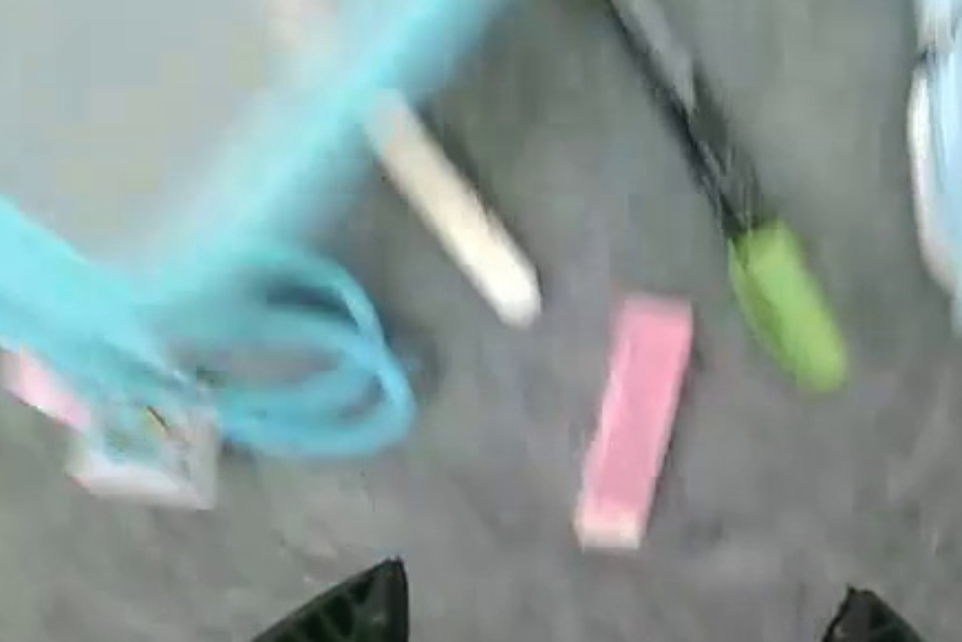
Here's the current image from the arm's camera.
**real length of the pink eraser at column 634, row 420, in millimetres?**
65 millimetres

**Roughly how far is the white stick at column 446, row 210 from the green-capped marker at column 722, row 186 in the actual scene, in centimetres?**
6.6 centimetres

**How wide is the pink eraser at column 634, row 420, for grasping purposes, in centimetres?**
1.8 centimetres

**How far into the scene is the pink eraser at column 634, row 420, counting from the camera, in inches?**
9.4 inches

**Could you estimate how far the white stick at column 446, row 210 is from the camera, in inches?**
8.9 inches

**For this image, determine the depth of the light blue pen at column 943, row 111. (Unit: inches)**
9.1 inches

